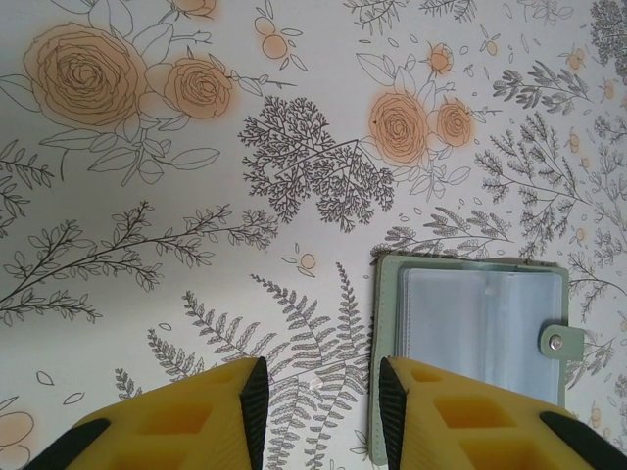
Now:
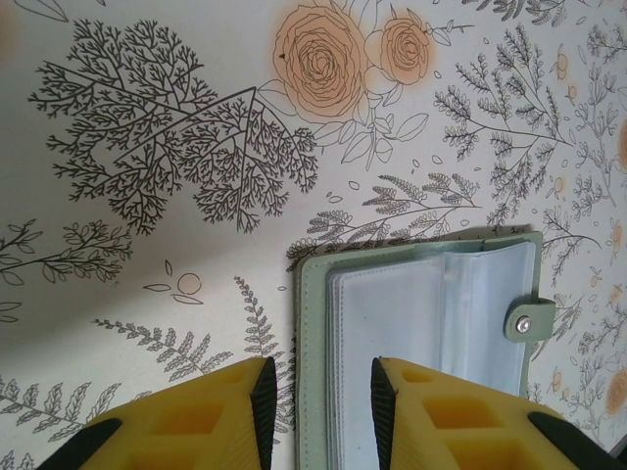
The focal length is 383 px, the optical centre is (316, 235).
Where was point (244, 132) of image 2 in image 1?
[349, 167]
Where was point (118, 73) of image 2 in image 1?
[283, 125]
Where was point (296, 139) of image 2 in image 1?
[380, 175]
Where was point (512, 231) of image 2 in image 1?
[541, 265]
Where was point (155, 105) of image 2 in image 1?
[300, 144]
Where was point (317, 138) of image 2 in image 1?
[394, 176]
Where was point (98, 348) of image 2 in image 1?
[250, 294]
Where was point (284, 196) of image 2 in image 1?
[371, 211]
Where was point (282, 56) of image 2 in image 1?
[375, 122]
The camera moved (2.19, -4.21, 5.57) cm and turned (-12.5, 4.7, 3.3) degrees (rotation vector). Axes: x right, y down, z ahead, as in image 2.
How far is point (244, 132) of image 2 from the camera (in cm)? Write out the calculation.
In image 1: (349, 167)
Lens distortion: small
With the camera's turn undone = (349, 167) rotated by (12.5, -4.7, -3.3) degrees = (312, 75)
Disparity in x = 312 - 244 = 68 px
Pixels from centre = 312 - 316 = -4 px
Depth = (focal length * move right - pixels from centre * move ahead) / disparity = (383 * 2.19 - (-4) * 5.57) / 68 = (838.77 - (-22.28)) / 68 = 861.05 / 68 = 12.7 cm
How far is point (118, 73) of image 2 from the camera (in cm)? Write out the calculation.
In image 1: (283, 125)
Lens distortion: small
With the camera's turn undone = (283, 125) rotated by (12.5, -4.7, -3.3) degrees = (237, 28)
Disparity in x = 237 - 118 = 119 px
Pixels from centre = 237 - 316 = -79 px
Depth = (focal length * move right - pixels from centre * move ahead) / disparity = (383 * 2.19 - (-79) * 5.57) / 119 = (838.77 - (-440.03)) / 119 = 1278.8 / 119 = 10.7 cm
